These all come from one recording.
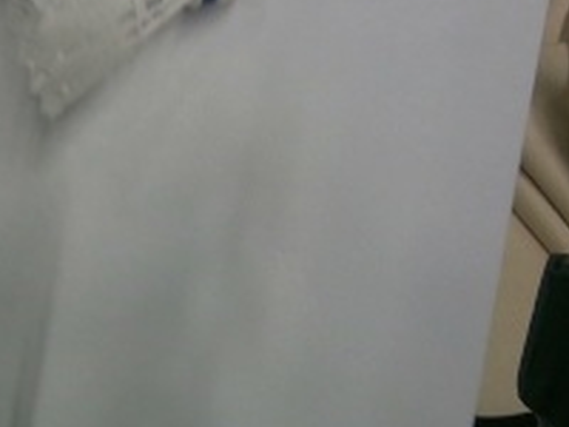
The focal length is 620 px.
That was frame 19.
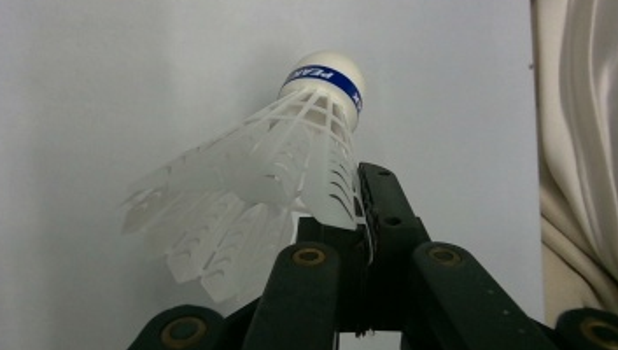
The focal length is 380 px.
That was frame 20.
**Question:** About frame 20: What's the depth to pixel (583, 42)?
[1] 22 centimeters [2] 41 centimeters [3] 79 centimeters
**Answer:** 1

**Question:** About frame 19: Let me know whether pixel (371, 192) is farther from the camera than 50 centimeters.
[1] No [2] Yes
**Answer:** 1

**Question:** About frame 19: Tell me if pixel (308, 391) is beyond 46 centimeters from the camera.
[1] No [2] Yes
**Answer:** 1

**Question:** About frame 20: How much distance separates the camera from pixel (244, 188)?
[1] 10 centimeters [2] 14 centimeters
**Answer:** 1

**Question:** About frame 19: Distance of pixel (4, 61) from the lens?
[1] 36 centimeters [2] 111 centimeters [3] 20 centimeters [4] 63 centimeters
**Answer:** 3

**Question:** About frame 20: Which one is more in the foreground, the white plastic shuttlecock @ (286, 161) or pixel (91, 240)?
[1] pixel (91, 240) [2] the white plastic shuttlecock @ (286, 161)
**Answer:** 2

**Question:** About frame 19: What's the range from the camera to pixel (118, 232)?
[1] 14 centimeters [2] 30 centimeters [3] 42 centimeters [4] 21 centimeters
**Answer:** 4

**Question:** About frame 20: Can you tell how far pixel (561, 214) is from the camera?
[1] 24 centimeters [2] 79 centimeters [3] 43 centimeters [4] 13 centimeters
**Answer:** 1

